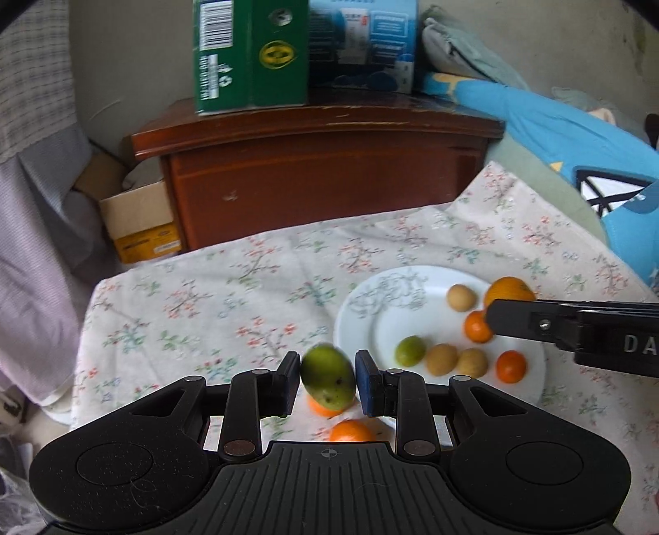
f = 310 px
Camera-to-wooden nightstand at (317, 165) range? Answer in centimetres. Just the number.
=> 34.2
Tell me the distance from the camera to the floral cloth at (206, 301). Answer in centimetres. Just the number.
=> 30.5
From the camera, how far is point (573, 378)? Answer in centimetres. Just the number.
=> 23.0
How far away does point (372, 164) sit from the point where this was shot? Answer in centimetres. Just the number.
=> 36.6
